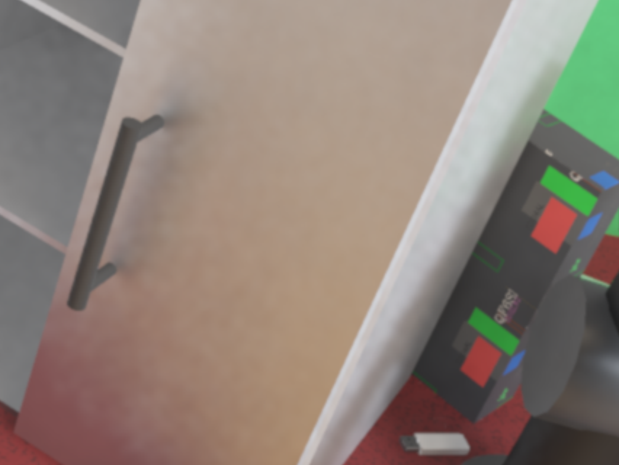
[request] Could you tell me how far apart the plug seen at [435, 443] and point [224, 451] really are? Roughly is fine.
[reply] Close to 240 mm.
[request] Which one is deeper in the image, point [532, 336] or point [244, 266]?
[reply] Point [532, 336] is the more distant one.
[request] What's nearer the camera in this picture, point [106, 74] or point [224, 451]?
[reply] Point [224, 451] sits closer.
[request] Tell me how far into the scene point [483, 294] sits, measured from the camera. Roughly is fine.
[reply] Looks like 960 mm.
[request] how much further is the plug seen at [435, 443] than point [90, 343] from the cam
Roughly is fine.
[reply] It's 180 mm deeper.
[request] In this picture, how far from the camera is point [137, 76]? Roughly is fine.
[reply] About 683 mm.
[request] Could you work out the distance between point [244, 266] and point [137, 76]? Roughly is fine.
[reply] I'd say 115 mm.
